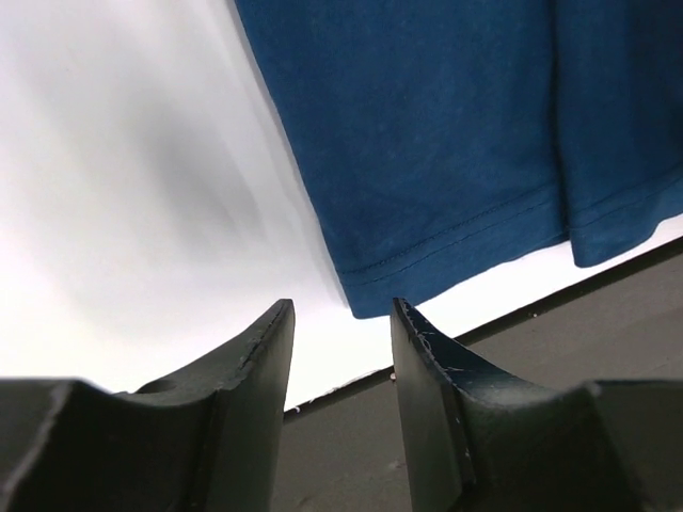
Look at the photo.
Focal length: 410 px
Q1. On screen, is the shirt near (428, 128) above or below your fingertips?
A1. above

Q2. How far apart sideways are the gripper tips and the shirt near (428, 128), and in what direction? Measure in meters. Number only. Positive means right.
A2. 0.033

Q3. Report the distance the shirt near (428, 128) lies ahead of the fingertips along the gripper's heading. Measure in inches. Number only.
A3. 1.9

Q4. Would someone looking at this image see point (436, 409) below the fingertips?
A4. yes

